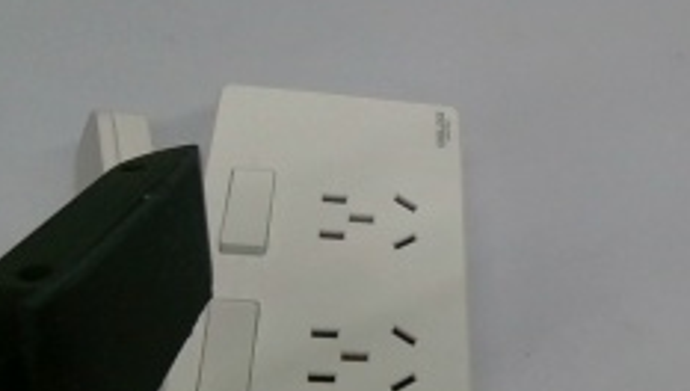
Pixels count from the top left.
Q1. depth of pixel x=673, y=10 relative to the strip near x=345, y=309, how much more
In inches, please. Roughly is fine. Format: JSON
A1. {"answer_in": 4}

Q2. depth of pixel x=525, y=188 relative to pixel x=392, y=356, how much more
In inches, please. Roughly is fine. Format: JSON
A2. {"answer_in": 2}

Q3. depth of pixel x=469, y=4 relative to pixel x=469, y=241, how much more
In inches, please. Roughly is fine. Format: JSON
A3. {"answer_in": 2}

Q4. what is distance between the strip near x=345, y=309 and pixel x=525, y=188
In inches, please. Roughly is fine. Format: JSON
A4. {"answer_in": 4}

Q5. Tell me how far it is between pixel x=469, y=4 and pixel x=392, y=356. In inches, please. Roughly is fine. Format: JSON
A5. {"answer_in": 7}

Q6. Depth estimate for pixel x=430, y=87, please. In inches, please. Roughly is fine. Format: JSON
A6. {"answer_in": 10}

